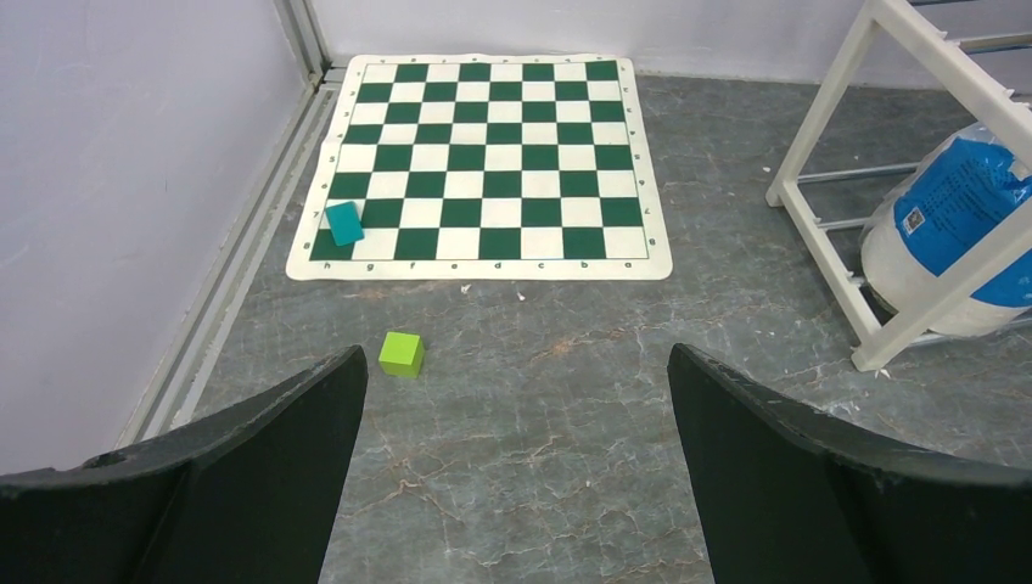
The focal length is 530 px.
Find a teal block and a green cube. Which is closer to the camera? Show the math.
Teal block: pixel (345, 223), depth ≈ 46.2 cm
Green cube: pixel (400, 353), depth ≈ 38.3 cm
Comparison: 38.3 < 46.2
Closer to the camera: green cube
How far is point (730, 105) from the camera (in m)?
0.578
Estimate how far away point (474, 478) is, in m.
0.355
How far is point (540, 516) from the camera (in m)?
0.342
